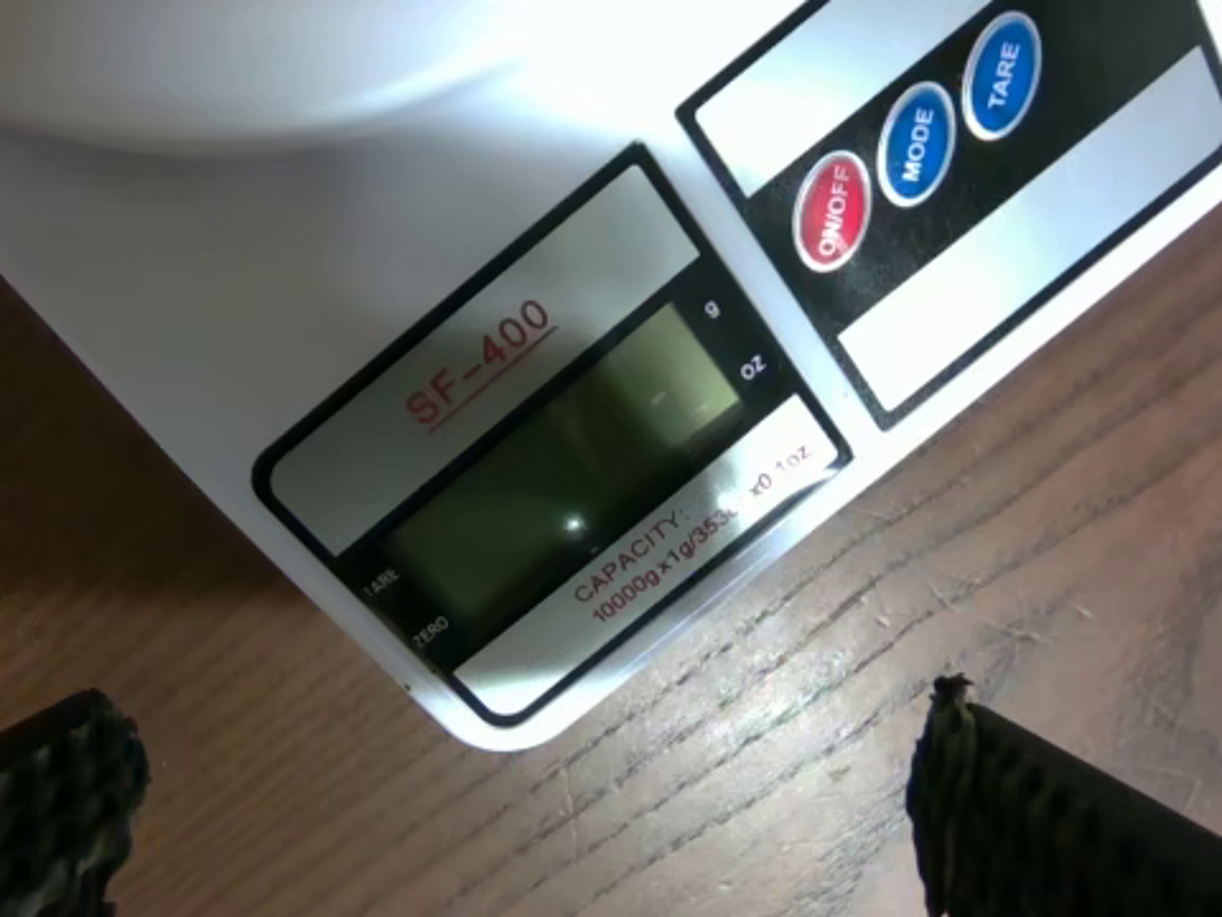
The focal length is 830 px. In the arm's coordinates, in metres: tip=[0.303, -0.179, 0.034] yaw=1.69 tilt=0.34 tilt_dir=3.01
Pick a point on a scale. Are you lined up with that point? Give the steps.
Scale: at (530, 340)
Going straight down, the gripper lands at: (511, 664)
Error right in the image ~ 0.002 m
Error up in the image ~ 0.047 m
Image right, in the arm's axes = (cos(yaw), sin(yaw)) = (cos(1.69), sin(1.69)) = (-0.119, 0.993)
Image up, in the arm's axes = (-sin(yaw), cos(yaw)) = (-0.993, -0.119)
Move = error right * image right + error up * image up = 0.002 * (-0.119, 0.993) + 0.047 * (-0.993, -0.119) = (-0.047, -0.004) m
New position = tip + move = (0.303, -0.179) + (-0.047, -0.004) = (0.256, -0.183) m
Distance to move = sqrt((-0.047)**2 + (-0.004)**2) = 0.047 m
Lined up (within 0.02 m)? 0.047 >= 0.02, so no
